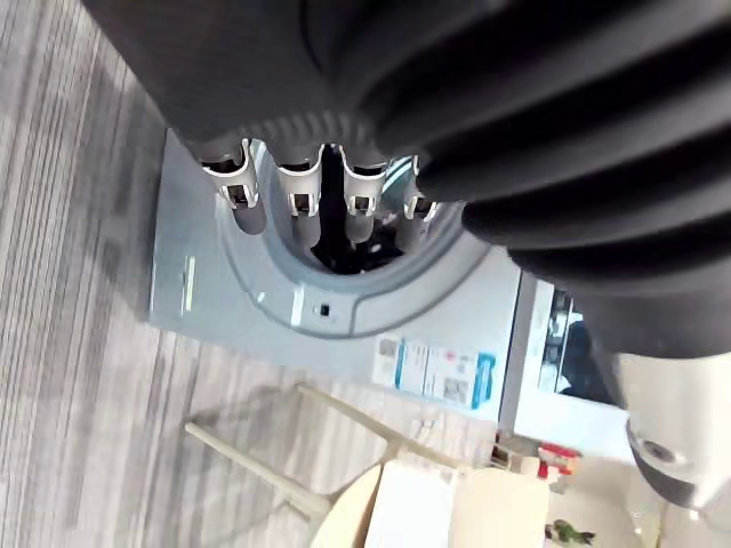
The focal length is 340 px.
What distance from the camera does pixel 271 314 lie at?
53.6cm

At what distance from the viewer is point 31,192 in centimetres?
50.7

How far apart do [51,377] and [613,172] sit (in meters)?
0.788

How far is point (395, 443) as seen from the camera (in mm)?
776

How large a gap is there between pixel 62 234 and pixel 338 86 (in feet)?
2.257

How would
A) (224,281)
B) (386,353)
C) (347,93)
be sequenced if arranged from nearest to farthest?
(347,93), (386,353), (224,281)

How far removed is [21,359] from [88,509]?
33.7 cm

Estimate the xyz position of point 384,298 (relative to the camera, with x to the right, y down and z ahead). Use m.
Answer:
(0.013, 0.016, 0.441)

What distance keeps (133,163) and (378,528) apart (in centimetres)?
85.4

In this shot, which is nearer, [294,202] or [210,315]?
[294,202]

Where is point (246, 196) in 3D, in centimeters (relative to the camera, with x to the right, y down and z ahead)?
(-5.0, -3.5, 13.5)

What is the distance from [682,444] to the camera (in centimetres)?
11.9

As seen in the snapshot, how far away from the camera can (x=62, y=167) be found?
53.3 cm

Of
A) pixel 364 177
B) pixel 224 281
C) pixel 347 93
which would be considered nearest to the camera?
pixel 347 93

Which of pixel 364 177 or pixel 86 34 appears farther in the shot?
pixel 86 34

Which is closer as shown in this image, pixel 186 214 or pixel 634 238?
pixel 634 238

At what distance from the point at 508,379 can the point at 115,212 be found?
0.679 metres

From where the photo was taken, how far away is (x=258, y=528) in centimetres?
107.0

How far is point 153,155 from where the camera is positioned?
0.636m

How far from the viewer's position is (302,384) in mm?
1127

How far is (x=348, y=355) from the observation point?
1.514 feet

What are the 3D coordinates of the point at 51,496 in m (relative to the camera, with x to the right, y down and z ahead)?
(-0.565, 0.368, 0.596)

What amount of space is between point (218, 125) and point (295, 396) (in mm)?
1120
